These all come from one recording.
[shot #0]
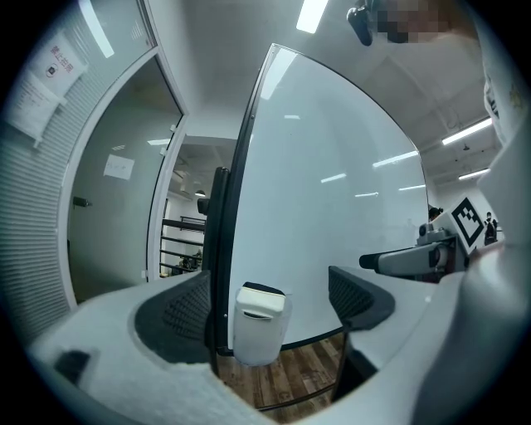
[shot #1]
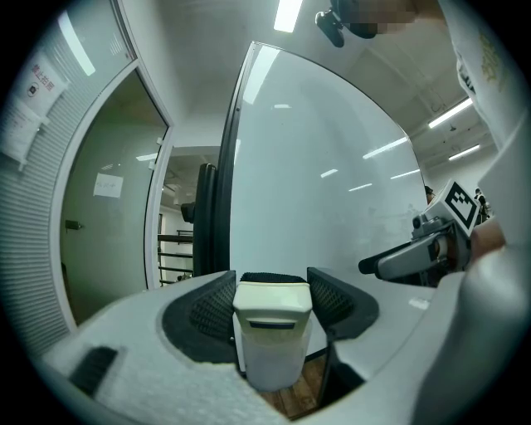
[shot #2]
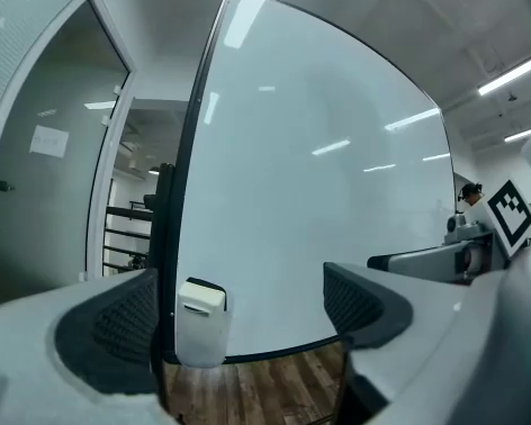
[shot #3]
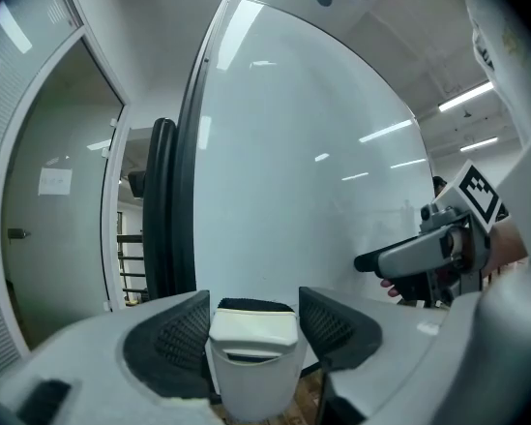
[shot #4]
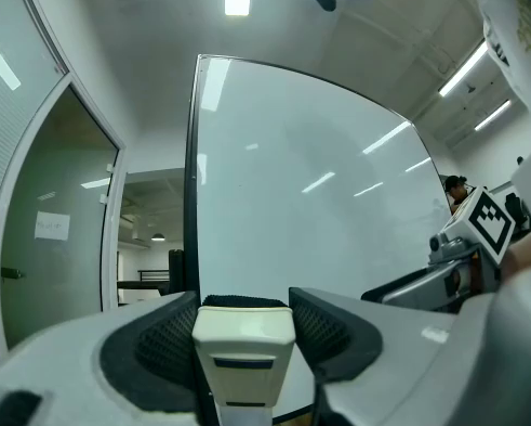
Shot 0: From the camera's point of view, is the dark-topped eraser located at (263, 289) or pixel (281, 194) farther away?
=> Pixel (281, 194).
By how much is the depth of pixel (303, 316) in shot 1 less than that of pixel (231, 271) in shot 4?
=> 16.2 centimetres.
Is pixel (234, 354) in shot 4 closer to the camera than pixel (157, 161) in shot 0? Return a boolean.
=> True
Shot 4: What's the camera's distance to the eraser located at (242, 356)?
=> 5.9 centimetres.
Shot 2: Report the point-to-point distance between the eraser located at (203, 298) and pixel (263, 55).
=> 43.3 centimetres.
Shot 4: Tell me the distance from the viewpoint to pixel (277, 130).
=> 33.6 centimetres.
